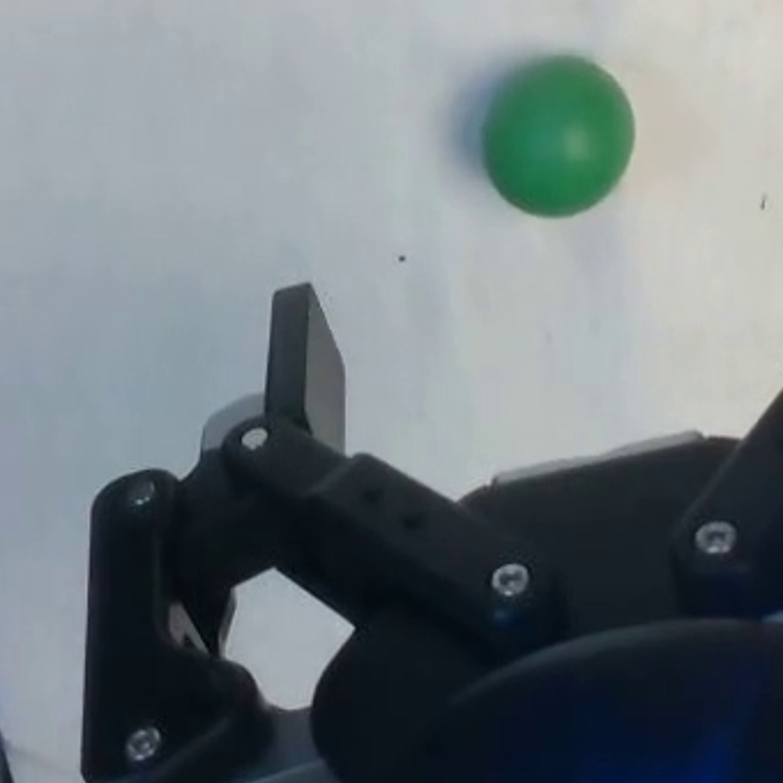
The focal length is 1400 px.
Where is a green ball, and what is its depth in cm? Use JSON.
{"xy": [560, 120], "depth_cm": 37.8}
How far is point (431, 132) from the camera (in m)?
0.42
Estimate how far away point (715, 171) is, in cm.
42.2
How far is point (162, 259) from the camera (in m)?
0.46
